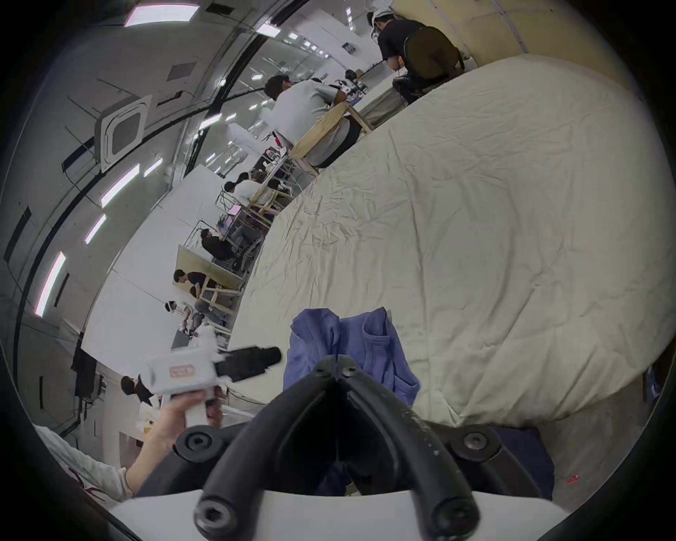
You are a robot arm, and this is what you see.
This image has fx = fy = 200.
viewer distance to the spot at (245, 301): 0.97 meters.
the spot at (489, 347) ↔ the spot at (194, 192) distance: 6.80 meters.
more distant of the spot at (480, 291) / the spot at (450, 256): The spot at (450, 256).
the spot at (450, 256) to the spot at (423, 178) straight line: 0.23 meters.
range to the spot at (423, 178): 0.40 meters.
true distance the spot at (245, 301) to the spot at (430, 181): 0.97 meters.
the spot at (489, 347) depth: 0.18 meters.
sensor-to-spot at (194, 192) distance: 4.68 meters.
